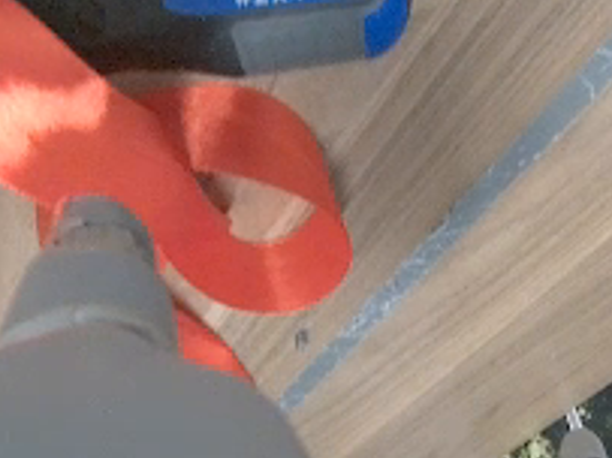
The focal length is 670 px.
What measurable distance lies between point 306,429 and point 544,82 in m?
0.28

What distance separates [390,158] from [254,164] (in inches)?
2.43

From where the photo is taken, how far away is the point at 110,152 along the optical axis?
0.725 feet

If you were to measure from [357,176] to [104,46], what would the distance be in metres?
0.11

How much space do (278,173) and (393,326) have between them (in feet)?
0.50

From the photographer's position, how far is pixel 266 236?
1.026 feet

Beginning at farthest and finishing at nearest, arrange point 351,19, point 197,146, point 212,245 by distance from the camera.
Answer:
point 212,245 → point 197,146 → point 351,19

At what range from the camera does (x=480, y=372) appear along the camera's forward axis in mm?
446

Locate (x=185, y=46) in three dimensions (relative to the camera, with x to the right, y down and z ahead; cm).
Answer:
(-3.2, -4.8, 22.5)

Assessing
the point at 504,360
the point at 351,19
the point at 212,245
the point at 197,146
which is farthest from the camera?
the point at 504,360

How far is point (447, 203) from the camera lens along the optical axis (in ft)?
1.04

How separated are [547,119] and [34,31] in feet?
0.62

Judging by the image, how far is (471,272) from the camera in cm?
35.8

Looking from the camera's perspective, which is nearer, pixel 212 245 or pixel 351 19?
pixel 351 19

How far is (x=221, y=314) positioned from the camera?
13.79 inches

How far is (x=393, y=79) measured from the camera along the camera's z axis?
0.859 ft

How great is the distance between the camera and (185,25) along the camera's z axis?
0.720 feet

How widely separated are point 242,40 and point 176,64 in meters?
0.02

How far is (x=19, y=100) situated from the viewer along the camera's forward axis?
0.20m

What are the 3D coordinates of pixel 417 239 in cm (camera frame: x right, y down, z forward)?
(5.7, 0.5, 33.2)

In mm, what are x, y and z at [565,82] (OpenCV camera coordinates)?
(108, -56, 273)

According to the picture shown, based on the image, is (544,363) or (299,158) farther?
(544,363)
